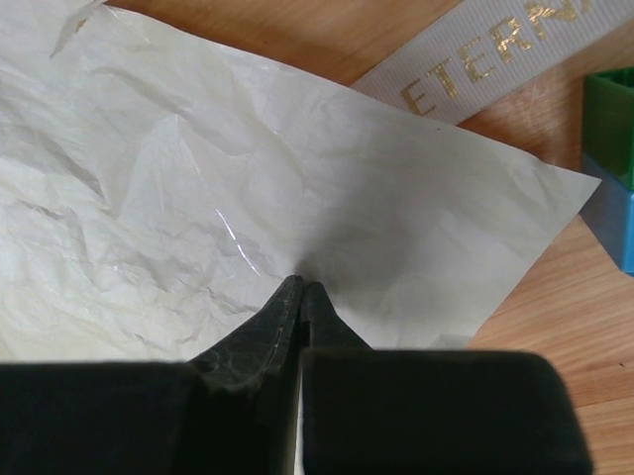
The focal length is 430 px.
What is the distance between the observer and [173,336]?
0.575ft

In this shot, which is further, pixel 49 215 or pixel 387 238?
pixel 49 215

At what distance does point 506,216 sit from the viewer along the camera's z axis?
11.6 cm

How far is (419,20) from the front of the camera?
106mm

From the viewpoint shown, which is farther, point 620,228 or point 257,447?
point 620,228

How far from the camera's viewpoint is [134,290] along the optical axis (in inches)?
6.77

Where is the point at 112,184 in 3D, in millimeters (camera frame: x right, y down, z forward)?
(-73, -19, 151)

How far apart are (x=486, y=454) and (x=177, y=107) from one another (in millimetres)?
129

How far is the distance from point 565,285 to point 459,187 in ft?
0.157

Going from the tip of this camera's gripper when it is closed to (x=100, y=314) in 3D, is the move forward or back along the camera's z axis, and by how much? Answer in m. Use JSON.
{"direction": "forward", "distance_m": 0.034}

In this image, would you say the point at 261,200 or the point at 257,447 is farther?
the point at 261,200

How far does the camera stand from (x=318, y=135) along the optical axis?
0.412 feet

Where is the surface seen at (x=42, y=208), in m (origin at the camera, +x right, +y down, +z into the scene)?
(-0.106, -0.011, 0.164)

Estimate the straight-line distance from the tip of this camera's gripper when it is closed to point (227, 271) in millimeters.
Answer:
29

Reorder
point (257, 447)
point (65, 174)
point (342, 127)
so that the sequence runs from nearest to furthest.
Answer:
point (257, 447)
point (342, 127)
point (65, 174)

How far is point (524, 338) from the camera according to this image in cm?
14.0

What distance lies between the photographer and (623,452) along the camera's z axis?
152mm

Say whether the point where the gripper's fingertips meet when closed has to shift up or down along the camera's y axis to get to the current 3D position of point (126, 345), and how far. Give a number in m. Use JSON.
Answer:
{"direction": "down", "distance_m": 0.029}

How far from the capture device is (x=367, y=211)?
12.9 cm

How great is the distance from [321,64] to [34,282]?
0.156 m

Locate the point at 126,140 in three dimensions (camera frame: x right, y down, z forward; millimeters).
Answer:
(-64, -33, 142)

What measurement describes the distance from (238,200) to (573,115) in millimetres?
100

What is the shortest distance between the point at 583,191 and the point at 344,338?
7.2cm

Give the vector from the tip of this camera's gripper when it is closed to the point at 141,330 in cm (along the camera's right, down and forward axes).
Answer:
(-7.0, 2.2, 3.1)

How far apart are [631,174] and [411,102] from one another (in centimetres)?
5.5

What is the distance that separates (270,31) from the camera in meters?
0.116

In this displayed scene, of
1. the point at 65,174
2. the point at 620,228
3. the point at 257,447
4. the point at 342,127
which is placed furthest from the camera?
the point at 65,174
